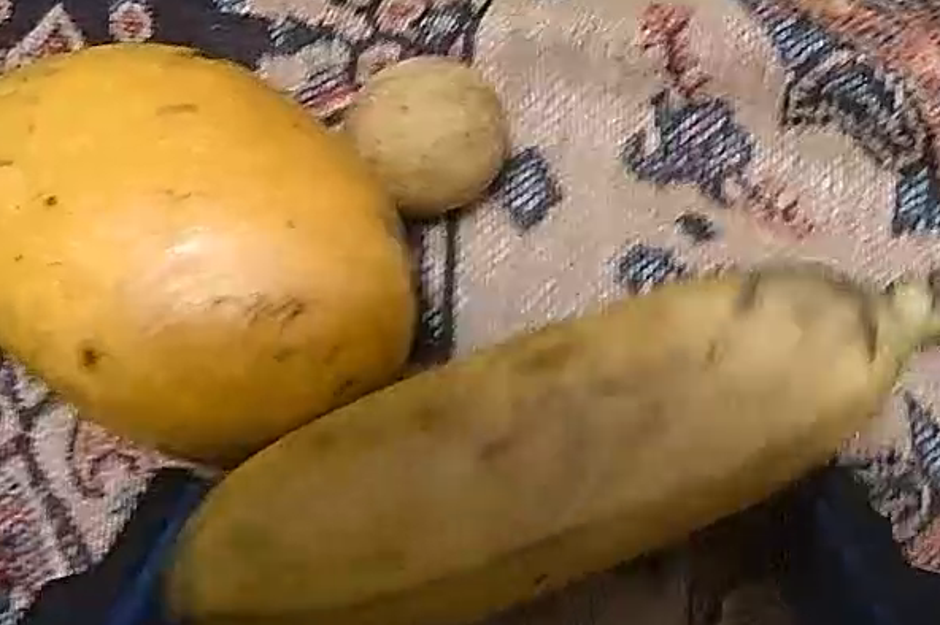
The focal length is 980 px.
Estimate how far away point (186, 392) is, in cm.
10.1
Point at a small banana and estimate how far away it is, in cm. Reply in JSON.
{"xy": [532, 462], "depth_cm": 9.7}
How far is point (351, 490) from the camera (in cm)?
9.6
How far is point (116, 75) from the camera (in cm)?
11.6
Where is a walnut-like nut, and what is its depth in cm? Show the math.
Pixel: (424, 137)
Endpoints: (386, 68), (481, 197)
Apparent size = √((481 - 386)² + (197 - 68)²) = 160 px
Actual size ≈ 2.2 cm
Distance = focal length × actual size / apparent size = 980 × 2.2 / 160 = 13.5 cm
